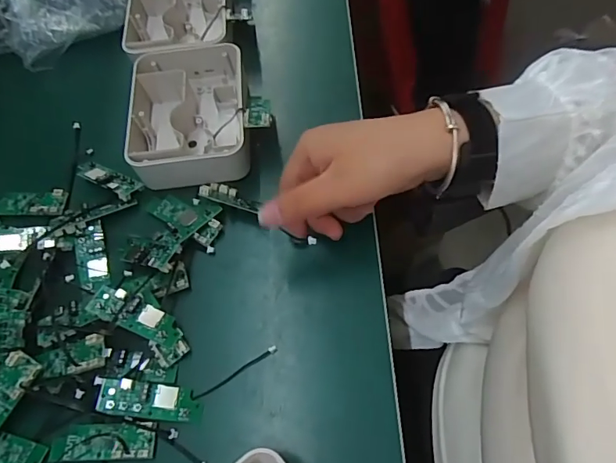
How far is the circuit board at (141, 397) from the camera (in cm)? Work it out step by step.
Endpoints: (97, 394), (201, 408)
True span ≈ 7.3 cm
Span in pixels = √((201 − 97)² + (408 − 394)²) = 105 px
Focal length ≈ 460 px
Depth = focal length × true span / span in pixels = 460 × 7.3 / 105 = 32.0 cm
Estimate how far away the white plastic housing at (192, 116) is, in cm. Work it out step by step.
Endpoints: (186, 48), (186, 186)
True span ≈ 12.2 cm
Span in pixels = 186 − 48 = 138 px
Depth = focal length × true span / span in pixels = 460 × 12.2 / 138 = 40.7 cm
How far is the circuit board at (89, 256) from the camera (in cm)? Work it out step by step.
Endpoints: (88, 224), (97, 288)
True span ≈ 5.3 cm
Span in pixels = √((97 − 88)² + (288 − 224)²) = 65 px
Depth = focal length × true span / span in pixels = 460 × 5.3 / 65 = 37.5 cm
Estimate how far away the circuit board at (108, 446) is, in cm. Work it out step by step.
Endpoints: (51, 444), (155, 440)
True span ≈ 7.0 cm
Span in pixels = √((155 − 51)² + (444 − 440)²) = 104 px
Depth = focal length × true span / span in pixels = 460 × 7.0 / 104 = 31.0 cm
